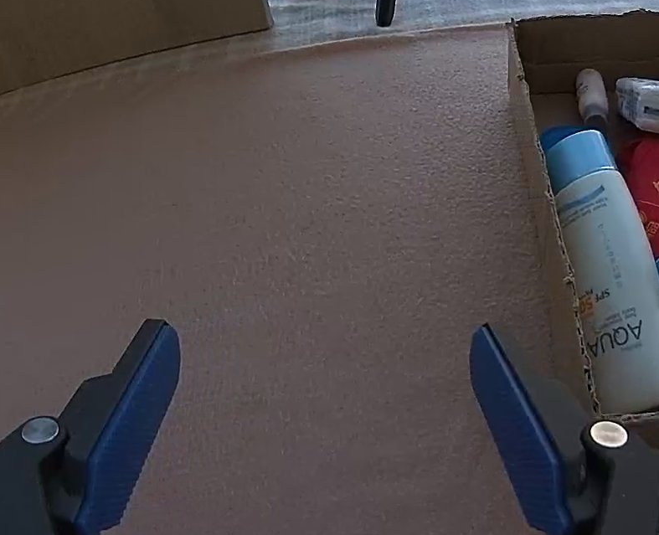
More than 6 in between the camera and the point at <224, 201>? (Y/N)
Y
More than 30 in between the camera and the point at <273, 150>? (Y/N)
N
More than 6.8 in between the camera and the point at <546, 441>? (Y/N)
N
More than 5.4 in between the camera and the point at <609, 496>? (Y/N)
N
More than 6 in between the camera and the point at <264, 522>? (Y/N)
Y
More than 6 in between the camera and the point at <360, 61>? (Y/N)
Y
